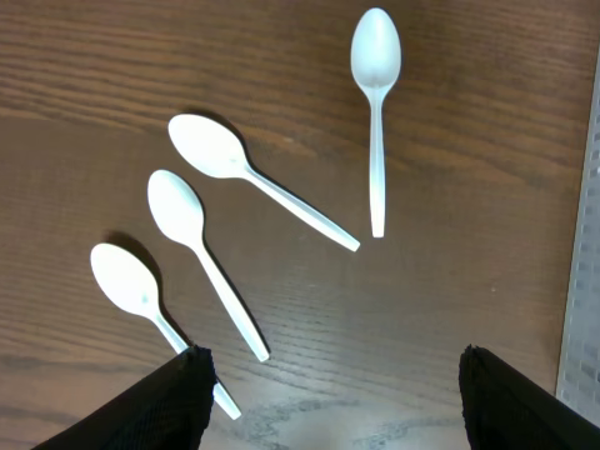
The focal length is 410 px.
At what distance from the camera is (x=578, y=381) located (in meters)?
0.263

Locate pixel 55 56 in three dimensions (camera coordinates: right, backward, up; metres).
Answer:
(-0.195, -0.339, 0.135)

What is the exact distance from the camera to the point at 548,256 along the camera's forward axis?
0.293 meters

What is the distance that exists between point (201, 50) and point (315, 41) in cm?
9.0

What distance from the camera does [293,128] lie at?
0.316m

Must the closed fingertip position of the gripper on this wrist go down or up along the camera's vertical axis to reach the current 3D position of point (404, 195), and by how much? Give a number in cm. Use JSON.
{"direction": "up", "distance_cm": 5.6}

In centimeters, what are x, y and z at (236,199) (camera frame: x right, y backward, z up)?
(-4.8, -32.1, 2.0)

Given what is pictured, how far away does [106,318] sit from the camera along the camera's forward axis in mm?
332

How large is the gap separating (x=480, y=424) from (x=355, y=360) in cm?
23.5

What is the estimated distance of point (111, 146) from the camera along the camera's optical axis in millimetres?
333

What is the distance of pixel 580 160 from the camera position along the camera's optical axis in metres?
0.291

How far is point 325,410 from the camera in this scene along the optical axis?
0.312 metres

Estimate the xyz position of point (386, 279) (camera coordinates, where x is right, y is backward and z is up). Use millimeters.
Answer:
(67, -307, -42)

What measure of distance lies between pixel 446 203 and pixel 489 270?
0.061 metres

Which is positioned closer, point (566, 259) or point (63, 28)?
point (566, 259)

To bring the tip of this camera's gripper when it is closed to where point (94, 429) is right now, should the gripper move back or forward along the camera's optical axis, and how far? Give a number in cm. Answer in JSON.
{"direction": "back", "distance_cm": 3.4}

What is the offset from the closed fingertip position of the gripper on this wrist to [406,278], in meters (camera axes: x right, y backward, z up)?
(0.075, -0.211, -0.007)

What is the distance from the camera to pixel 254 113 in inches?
12.59

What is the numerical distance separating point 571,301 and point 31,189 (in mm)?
429

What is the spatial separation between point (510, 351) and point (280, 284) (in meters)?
0.183

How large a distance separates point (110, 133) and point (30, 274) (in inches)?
5.12

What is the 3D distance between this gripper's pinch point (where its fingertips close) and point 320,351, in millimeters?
227

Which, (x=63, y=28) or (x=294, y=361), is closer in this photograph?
(x=294, y=361)

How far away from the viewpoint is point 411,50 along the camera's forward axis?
306 millimetres
